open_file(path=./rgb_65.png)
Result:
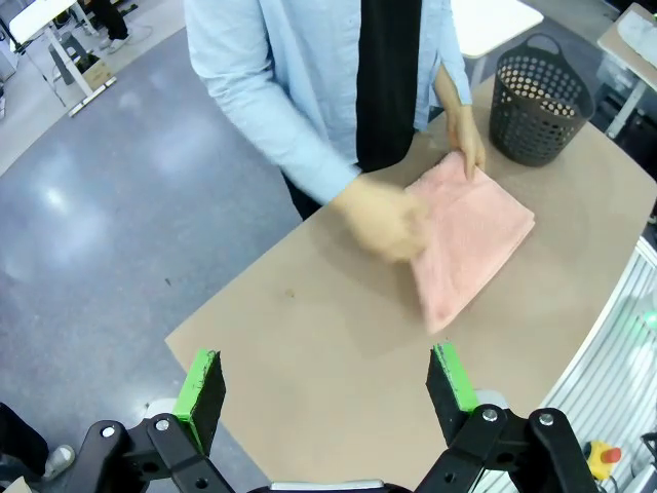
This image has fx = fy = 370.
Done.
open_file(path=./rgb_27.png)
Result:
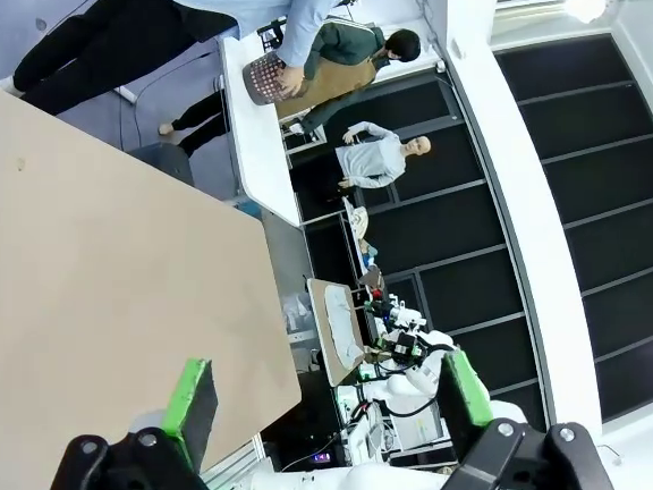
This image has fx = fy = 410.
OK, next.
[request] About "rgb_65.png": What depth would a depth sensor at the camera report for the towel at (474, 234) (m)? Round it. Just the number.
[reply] 0.7
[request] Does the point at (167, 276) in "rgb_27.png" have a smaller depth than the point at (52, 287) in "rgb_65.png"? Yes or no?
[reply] yes
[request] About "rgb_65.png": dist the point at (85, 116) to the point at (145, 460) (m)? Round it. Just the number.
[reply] 3.2
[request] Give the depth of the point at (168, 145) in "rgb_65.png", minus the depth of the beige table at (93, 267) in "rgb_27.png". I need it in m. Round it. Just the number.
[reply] 1.6
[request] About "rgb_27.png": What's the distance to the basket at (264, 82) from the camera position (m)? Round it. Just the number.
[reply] 1.5
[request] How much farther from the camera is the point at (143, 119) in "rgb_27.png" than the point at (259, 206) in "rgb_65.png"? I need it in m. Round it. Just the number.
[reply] 0.4
